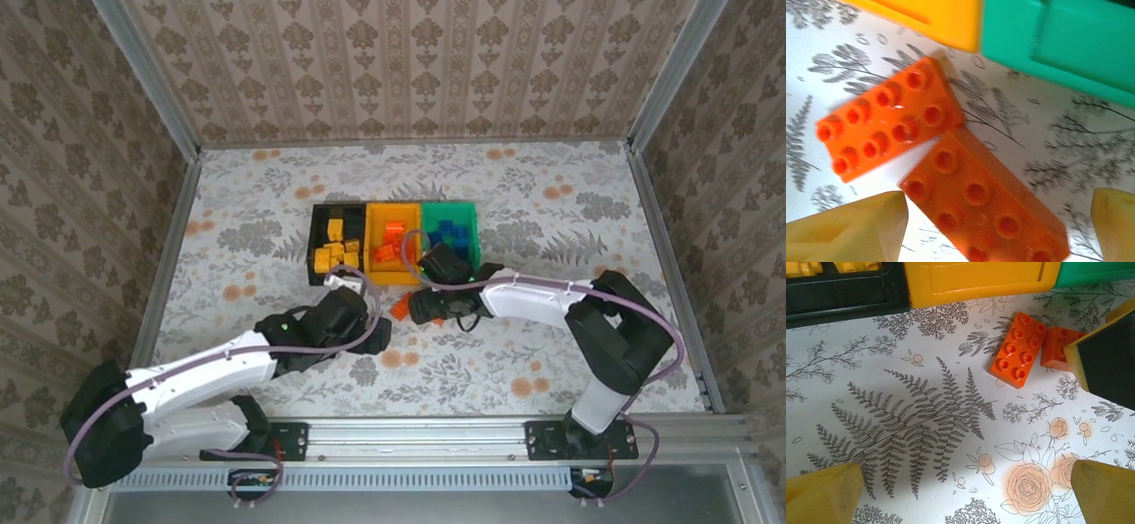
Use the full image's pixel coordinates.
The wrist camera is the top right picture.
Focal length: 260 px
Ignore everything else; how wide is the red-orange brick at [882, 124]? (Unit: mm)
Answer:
31 mm
